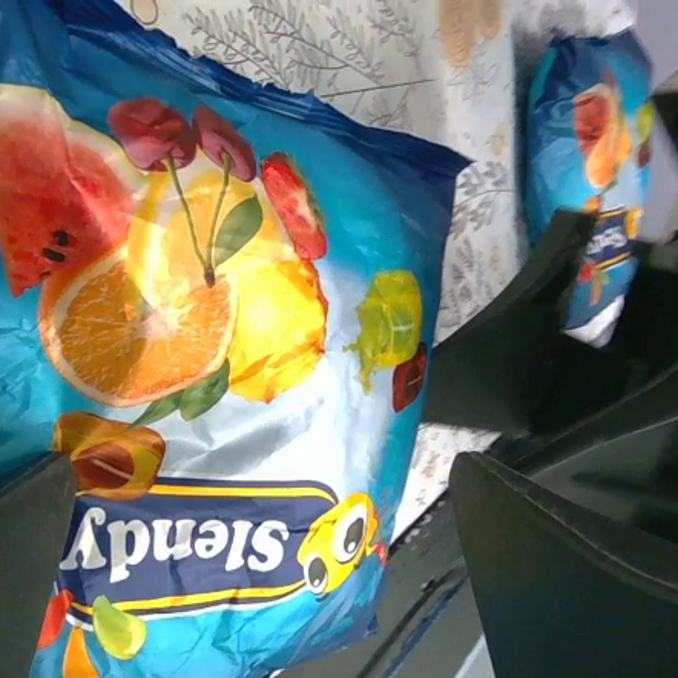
<question>Are the gripper fingertips closer than 9 cm to the bag seen at <161, 241>? Return JSON.</question>
<answer>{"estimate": true}</answer>
